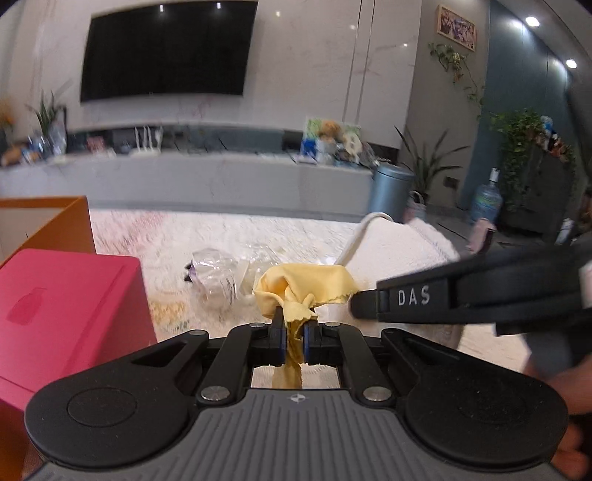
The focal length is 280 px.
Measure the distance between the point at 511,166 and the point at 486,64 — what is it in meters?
0.91

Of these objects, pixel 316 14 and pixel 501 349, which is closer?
pixel 501 349

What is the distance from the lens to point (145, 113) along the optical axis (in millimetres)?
1440

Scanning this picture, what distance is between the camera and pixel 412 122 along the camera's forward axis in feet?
5.67

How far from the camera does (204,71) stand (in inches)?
51.75

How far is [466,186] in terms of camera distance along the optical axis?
2002mm

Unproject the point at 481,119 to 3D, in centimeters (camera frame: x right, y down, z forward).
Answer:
(151.7, -104.4, 170.3)

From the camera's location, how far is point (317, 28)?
134.0 cm

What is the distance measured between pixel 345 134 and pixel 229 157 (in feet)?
2.48

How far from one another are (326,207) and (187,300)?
1.47 meters

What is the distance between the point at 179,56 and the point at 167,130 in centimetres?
50.1

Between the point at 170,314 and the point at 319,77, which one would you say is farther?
the point at 319,77

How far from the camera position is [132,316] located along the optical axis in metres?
0.14

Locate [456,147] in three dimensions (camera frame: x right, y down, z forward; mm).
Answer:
(1282, -796, 1840)

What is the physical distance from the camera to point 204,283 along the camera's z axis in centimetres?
26.5

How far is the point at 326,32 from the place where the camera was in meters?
1.36

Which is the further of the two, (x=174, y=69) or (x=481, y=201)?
(x=481, y=201)
